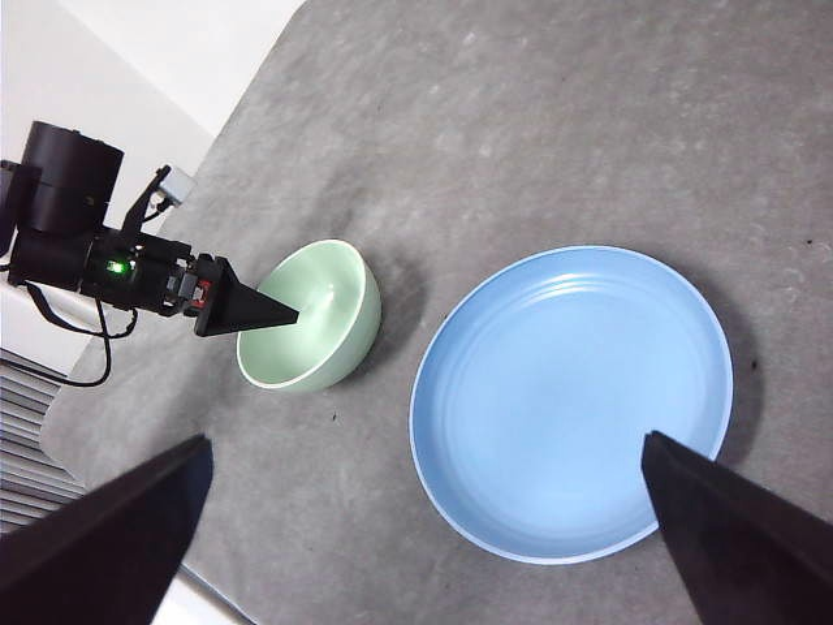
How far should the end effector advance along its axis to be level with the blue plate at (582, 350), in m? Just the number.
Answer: 0.235
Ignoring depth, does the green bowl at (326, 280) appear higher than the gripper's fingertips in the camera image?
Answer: yes
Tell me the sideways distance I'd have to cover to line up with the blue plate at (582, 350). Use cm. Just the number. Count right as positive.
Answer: +9.9
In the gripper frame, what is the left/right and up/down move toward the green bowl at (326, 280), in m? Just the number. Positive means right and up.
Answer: -0.093, -0.098
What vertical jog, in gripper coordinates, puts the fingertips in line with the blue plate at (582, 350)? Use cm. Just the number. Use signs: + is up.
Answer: -8.7
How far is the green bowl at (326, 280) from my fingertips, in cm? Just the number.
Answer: 43.3
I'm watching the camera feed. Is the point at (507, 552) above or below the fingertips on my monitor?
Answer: below
